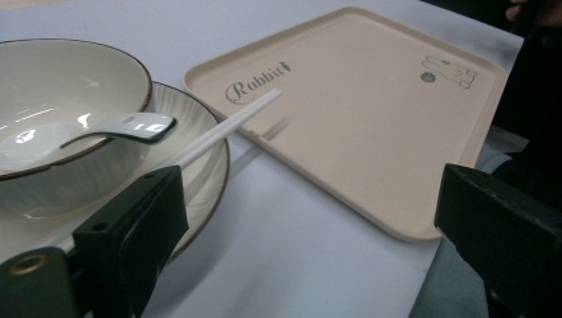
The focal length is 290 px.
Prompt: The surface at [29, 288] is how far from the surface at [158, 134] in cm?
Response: ~7.0 cm.

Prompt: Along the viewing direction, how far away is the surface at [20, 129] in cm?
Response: ~17.6 cm.

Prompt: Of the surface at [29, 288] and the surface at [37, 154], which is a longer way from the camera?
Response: The surface at [37, 154].

